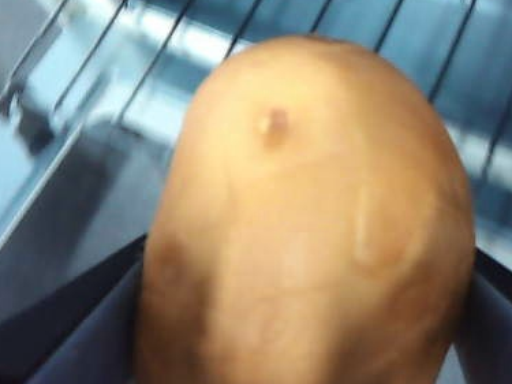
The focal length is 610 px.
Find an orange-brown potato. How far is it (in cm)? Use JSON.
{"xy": [303, 243], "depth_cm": 8.6}
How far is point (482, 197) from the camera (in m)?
0.24
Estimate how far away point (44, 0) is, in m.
0.25
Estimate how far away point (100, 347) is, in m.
0.10
